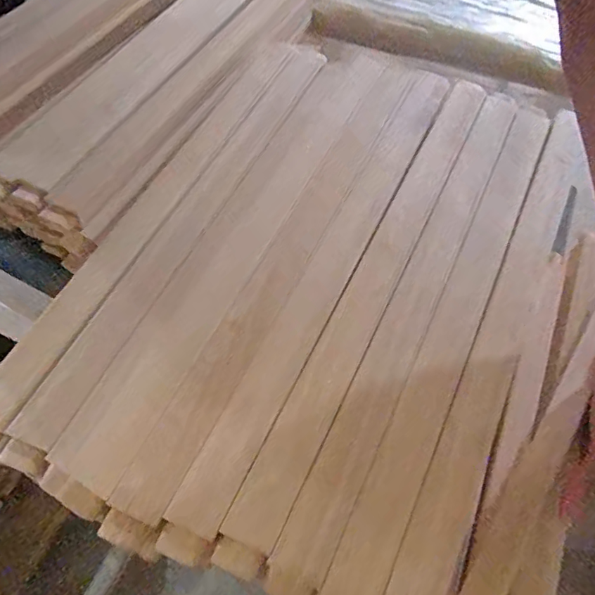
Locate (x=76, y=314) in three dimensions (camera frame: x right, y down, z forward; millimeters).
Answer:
(-151, 11, 295)

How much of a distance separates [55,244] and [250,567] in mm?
332

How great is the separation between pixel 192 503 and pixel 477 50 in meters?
0.628

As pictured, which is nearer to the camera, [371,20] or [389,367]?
[389,367]

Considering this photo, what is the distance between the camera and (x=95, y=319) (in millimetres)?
294

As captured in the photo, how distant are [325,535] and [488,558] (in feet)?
0.469

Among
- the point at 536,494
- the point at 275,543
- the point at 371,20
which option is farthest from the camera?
the point at 371,20

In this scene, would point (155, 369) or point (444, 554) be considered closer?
point (444, 554)

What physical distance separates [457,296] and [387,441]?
113 millimetres

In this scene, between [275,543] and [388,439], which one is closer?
[275,543]

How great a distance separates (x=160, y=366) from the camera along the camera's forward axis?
0.272 metres

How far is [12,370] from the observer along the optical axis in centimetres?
27.7

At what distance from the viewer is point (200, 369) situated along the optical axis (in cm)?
26.5

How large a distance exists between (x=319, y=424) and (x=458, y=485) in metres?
0.090

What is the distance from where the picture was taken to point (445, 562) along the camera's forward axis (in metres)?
0.234

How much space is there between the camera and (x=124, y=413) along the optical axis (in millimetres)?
260

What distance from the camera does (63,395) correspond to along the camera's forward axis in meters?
0.271

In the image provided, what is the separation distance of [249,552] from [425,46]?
0.603 m

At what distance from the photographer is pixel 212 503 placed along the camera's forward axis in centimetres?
23.2

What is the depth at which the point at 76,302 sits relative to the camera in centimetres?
29.8

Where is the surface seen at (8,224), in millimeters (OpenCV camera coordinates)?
(-274, -70, 410)

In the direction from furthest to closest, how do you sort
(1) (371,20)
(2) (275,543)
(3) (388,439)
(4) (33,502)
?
1. (4) (33,502)
2. (1) (371,20)
3. (3) (388,439)
4. (2) (275,543)

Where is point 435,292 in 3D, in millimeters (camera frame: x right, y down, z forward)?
(97, -4, 302)
